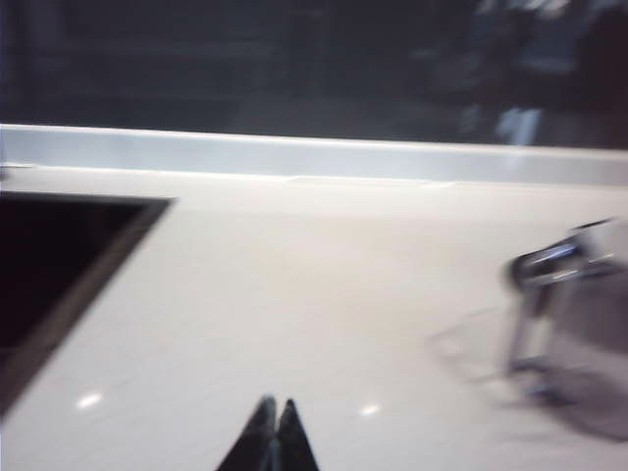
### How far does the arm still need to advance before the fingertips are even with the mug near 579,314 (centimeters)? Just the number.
12.5

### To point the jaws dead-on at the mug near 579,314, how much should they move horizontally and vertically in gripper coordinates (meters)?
right 0.145, then down 0.072

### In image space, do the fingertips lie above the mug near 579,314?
no

